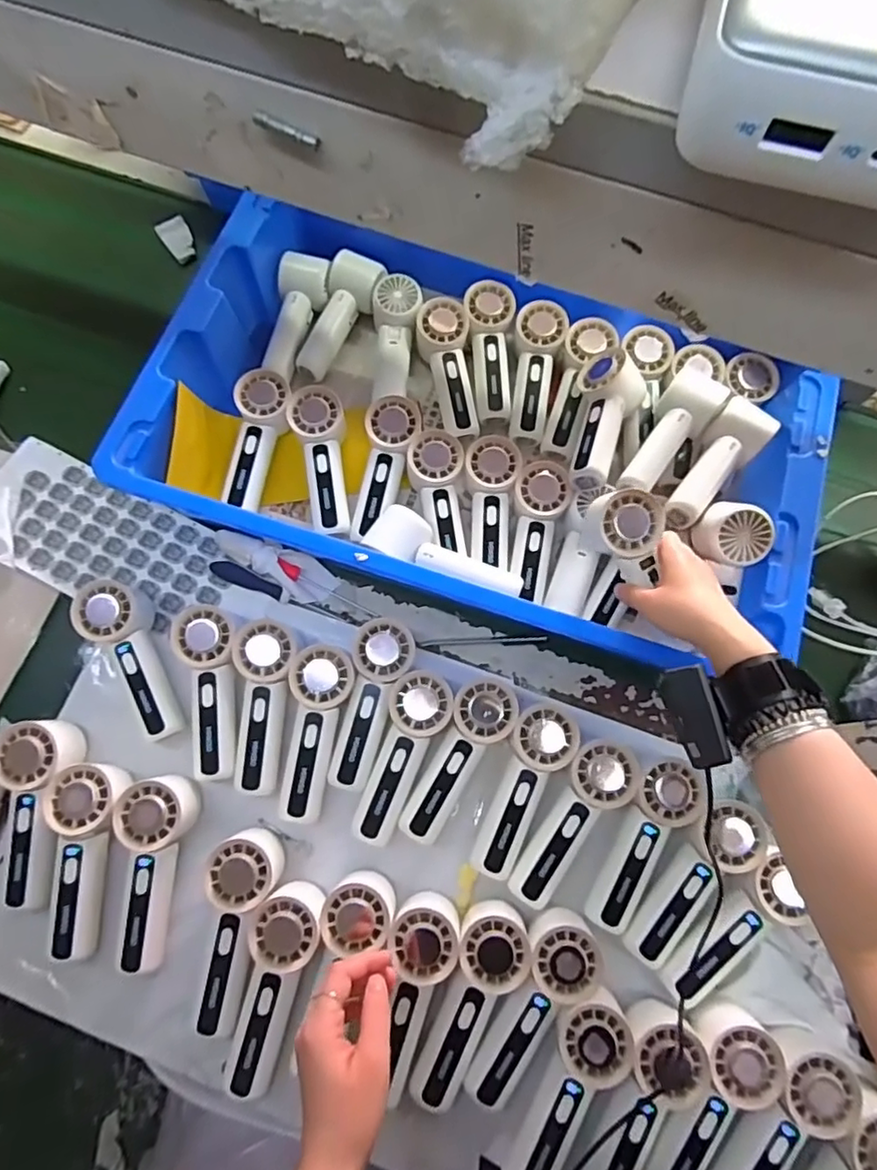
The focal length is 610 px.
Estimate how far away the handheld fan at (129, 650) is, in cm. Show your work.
Opposite edges: (86, 584), (183, 729)
True span ≈ 16.2 cm
Apparent span = √((183 - 86)² + (729 - 584)²) = 174 px
Depth = focal length · true span / apparent span = 610 · 16.2 / 174 = 56.8 cm
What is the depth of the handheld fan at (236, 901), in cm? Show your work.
Opposite edges: (264, 828), (198, 1034)
True span ≈ 18.1 cm
Apparent span = √((264 - 198)² + (1034 - 828)²) = 216 px
Depth = focal length · true span / apparent span = 610 · 18.1 / 216 = 51.1 cm
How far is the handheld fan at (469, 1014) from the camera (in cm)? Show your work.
Opposite edges: (506, 903), (436, 1113)
True span ≈ 18.2 cm
Apparent span = √((506 - 436)² + (1113 - 903)²) = 221 px
Depth = focal length · true span / apparent span = 610 · 18.2 / 221 = 50.2 cm
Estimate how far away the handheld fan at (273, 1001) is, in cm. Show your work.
Opposite edges: (301, 881), (236, 1099)
True span ≈ 18.6 cm
Apparent span = √((301 - 236)² + (1099 - 881)²) = 227 px
Depth = focal length · true span / apparent span = 610 · 18.6 / 227 = 50.0 cm
